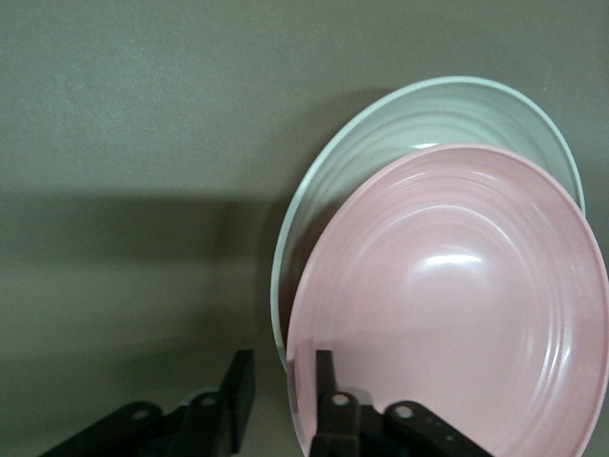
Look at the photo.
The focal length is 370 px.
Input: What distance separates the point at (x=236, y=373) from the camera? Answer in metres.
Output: About 0.140 metres.
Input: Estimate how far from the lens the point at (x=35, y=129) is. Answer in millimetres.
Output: About 140 millimetres.
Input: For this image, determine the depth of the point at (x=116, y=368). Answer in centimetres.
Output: About 16.6 centimetres.
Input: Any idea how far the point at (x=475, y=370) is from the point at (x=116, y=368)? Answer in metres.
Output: About 0.177 metres.
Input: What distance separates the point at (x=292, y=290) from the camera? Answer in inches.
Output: About 6.5 inches.
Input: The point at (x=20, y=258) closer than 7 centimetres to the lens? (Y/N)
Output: N.
